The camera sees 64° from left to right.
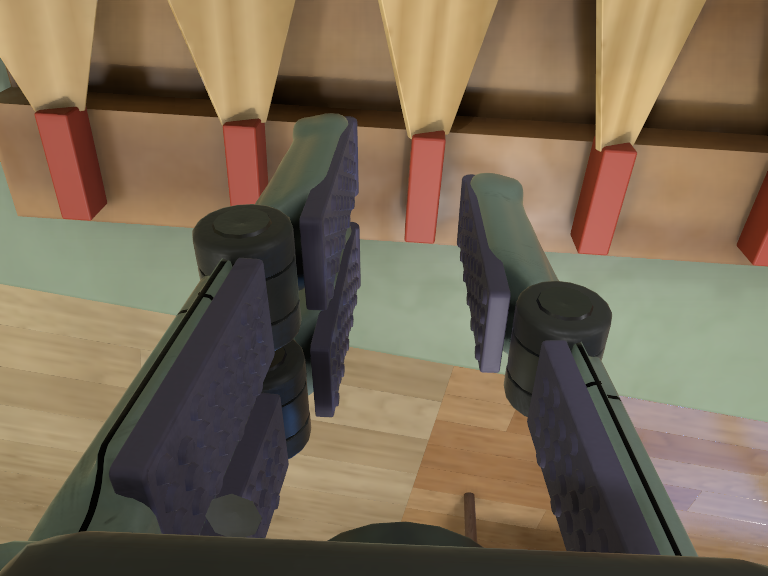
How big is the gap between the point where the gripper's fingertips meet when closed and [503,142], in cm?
12.0

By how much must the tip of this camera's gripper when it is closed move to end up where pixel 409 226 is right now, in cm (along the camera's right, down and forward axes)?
(0.5, -1.5, 10.7)

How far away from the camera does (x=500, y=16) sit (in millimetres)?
229

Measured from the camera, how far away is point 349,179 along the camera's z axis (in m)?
0.127

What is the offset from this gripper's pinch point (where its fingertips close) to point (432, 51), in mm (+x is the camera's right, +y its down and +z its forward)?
(11, -71, 76)

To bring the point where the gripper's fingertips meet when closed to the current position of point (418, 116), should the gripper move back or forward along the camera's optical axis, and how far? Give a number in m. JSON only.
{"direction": "forward", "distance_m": 0.087}

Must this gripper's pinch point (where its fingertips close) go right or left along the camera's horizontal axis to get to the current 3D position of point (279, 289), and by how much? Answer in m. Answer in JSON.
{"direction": "left", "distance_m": 0.021}

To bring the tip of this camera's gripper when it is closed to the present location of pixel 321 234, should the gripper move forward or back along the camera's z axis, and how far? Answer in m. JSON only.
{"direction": "back", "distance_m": 0.035}

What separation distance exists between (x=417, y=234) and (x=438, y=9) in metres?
0.080

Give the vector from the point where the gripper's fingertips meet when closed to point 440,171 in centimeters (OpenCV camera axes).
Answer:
(1.5, -3.4, 9.4)

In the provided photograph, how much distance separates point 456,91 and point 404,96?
0.83 inches

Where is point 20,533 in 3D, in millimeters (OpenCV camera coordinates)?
(-1034, 699, 1763)

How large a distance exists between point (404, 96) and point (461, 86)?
0.076 ft

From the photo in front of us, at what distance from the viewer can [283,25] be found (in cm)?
21.5

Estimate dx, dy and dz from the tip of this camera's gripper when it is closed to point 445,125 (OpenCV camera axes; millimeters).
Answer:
(17, -50, 94)

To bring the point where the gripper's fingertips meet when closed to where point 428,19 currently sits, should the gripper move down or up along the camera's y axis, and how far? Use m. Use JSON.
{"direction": "up", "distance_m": 0.078}

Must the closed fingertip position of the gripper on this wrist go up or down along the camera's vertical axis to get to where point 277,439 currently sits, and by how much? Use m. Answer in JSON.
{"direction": "down", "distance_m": 0.033}

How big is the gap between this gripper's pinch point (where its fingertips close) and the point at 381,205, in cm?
12.3

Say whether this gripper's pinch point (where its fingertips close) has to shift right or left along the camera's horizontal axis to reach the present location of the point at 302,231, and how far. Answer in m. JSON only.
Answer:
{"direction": "left", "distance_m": 0.018}

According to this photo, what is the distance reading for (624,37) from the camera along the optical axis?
0.653 ft
